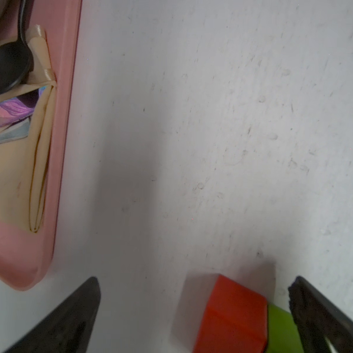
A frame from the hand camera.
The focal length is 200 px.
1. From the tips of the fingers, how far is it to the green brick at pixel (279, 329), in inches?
1.7 in
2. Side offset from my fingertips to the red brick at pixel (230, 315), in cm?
1.7 cm to the right
